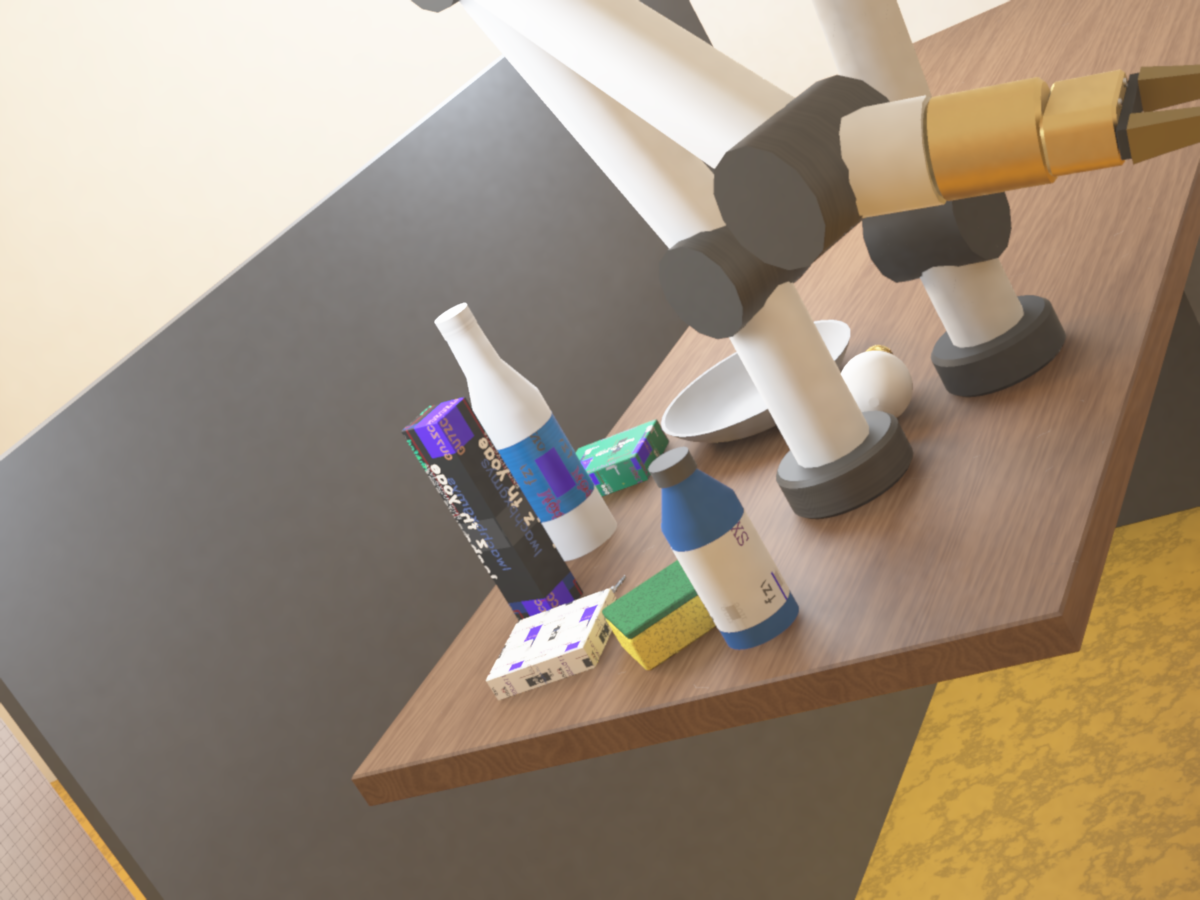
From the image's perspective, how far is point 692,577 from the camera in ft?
4.028

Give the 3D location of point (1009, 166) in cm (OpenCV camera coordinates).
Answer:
(21.5, -14.9, 96.0)

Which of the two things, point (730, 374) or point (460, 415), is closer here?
point (460, 415)

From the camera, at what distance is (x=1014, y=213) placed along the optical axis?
1.754 meters

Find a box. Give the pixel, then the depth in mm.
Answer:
[623,457], 1630 mm

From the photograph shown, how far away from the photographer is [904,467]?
4.427 feet

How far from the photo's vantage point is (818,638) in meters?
1.197

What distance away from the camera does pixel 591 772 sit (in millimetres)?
2071

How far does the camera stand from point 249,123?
3.855 meters

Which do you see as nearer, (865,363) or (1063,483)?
(1063,483)

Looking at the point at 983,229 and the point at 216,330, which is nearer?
the point at 983,229

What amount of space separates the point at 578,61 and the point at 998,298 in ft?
1.358

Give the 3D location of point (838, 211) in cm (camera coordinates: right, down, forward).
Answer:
(12.9, -12.9, 98.6)

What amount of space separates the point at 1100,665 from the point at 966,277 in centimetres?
142.0

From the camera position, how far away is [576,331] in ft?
7.514

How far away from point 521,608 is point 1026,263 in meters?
0.549

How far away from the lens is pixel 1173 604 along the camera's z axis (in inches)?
106.22

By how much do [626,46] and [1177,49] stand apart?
1.046 m
